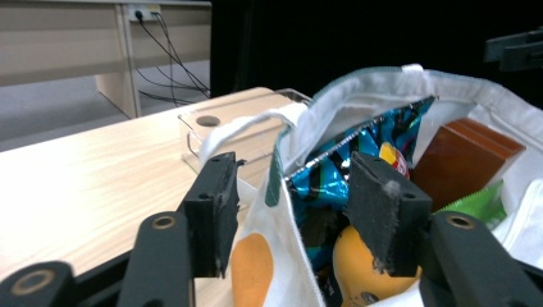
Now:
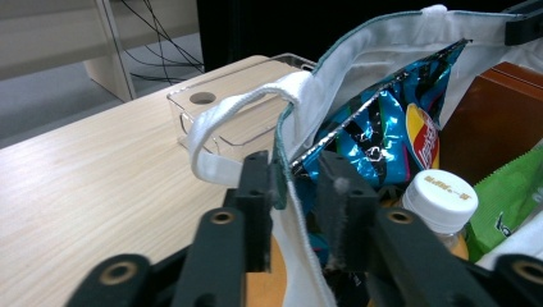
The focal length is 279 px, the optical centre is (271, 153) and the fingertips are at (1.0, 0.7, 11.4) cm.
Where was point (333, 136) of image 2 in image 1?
[319, 161]
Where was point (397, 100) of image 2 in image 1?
[374, 138]
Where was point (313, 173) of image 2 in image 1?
[299, 189]
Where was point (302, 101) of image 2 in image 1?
[298, 126]
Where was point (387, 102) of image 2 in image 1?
[365, 140]
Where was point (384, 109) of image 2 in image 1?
[362, 145]
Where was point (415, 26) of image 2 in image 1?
[396, 79]
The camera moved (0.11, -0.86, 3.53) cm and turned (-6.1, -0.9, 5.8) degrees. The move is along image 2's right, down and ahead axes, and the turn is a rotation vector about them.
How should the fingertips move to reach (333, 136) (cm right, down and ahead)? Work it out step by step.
Same point in image 1: (319, 161)
Lens distortion: small
Corrected for the turn = (319, 161) rotated by (6.1, 0.9, -5.8) degrees = (323, 126)
Parallax in x = 323 − 333 = -10 px
Pixels from centre = 323 − 271 = 52 px
Depth = (focal length × move right − pixels from centre × move ahead) / parallax = (279 × 0.11 − 52 × 3.53) / (-10) = (30.69 − 183.56) / (-10) = -152.87 / (-10) = 15.3 cm
Right of the camera = (x − centre x) × depth / focal length = (333 − 271) × 15.3 / 279 = 3.4 cm
Down from the camera = (y − centre y) × depth / focal length = (136 − 153) × 15.3 / 279 = -0.9 cm
From the fingertips = (right, down, depth) − fingertips = (3.4, -0.9, 15.3) − (1.0, 0.7, 11.4) = (2.4, -1.6, 3.9) cm
Between the fingers? no
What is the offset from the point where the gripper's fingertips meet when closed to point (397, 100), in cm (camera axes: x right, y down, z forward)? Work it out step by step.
Same point in image 1: (374, 138)
Lens distortion: small
Corrected for the turn = (374, 138) rotated by (6.1, 0.9, -5.8) degrees = (377, 97)
Parallax in x = 377 − 397 = -20 px
Pixels from centre = 377 − 271 = 106 px
Depth = (focal length × move right − pixels from centre × move ahead) / parallax = (279 × 0.11 − 106 × 3.53) / (-20) = (30.69 − 374.18) / (-20) = -343.49 / (-20) = 17.2 cm
Right of the camera = (x − centre x) × depth / focal length = (397 − 271) × 17.2 / 279 = 7.8 cm
Down from the camera = (y − centre y) × depth / focal length = (100 − 153) × 17.2 / 279 = -3.3 cm
From the fingertips = (right, down, depth) − fingertips = (7.8, -3.3, 17.2) − (1.0, 0.7, 11.4) = (6.8, -4.0, 5.8) cm
Between the fingers? no
